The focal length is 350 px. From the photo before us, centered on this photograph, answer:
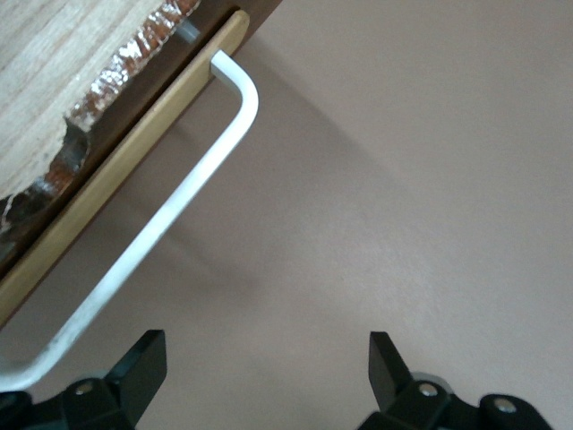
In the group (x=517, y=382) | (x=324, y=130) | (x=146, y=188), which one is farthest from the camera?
(x=517, y=382)

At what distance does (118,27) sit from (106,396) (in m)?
0.166

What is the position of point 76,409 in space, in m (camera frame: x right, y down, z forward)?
(-0.060, 0.054, 0.097)

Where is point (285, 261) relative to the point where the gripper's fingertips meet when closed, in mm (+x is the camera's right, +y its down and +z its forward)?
(7, -26, 134)

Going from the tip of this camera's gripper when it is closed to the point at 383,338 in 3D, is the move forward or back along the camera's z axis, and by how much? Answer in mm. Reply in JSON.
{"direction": "back", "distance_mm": 24}

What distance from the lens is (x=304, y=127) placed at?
11.90 inches

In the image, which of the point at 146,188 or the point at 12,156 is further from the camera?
the point at 146,188

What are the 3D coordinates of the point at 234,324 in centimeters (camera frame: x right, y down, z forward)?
(-4.6, 8.9, 29.1)

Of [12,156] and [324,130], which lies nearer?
[12,156]

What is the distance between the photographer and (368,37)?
312 mm

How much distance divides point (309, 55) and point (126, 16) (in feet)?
0.558

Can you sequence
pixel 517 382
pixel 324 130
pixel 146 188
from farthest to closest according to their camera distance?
1. pixel 517 382
2. pixel 324 130
3. pixel 146 188

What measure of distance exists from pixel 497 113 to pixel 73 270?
400mm

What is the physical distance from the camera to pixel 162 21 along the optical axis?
0.352 feet

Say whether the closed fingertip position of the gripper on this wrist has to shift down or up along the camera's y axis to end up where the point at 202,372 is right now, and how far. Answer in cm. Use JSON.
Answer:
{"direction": "down", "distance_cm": 6.5}

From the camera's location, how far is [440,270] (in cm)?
31.8

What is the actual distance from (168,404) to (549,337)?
35.7cm

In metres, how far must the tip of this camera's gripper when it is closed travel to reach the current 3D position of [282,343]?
0.140

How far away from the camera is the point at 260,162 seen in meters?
0.296

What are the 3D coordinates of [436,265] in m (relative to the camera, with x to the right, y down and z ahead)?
(0.135, 0.043, 0.318)

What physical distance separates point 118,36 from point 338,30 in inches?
8.00

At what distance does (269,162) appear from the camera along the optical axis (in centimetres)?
29.7

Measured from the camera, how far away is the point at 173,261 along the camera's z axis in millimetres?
285

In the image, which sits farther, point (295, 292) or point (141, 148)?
point (295, 292)

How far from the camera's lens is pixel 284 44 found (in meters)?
0.301

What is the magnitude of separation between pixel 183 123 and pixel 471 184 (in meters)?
0.265

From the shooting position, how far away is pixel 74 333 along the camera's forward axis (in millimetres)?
131
